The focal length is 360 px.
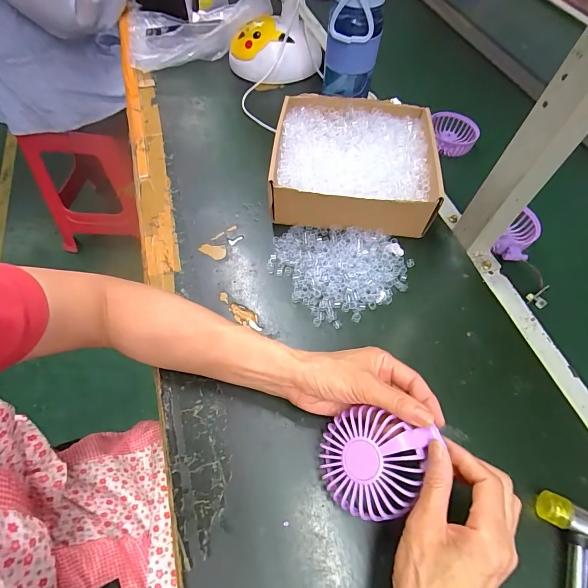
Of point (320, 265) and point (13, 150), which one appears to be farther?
point (13, 150)

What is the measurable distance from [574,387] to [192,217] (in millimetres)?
498

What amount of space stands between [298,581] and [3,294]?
1.019 feet

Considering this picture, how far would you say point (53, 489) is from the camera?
28.1 cm

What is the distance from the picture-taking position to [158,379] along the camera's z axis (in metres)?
0.37

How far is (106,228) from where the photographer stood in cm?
118.2

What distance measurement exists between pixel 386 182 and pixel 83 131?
87.2 cm

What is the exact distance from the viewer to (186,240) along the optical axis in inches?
18.08

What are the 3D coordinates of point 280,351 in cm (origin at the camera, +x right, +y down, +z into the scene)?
(-1.2, 5.2, 31.8)

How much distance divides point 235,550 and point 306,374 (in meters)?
0.16

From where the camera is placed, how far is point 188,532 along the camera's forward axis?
0.30m

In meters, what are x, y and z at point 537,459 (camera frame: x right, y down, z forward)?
(0.236, 0.160, 0.344)

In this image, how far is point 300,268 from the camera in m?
0.43

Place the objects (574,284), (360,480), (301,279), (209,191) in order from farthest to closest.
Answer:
(574,284) > (209,191) > (301,279) > (360,480)

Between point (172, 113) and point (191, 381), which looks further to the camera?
point (172, 113)

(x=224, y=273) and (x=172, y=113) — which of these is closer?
(x=224, y=273)

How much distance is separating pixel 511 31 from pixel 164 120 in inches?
46.56

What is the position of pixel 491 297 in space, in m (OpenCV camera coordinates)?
(0.239, 0.004, 0.429)

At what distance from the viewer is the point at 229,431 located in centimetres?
34.3

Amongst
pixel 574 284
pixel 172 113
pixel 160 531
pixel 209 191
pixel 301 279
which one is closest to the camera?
pixel 160 531

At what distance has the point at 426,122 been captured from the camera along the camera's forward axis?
0.51 m

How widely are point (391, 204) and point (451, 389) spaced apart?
0.22m

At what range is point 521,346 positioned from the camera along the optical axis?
15.53 inches
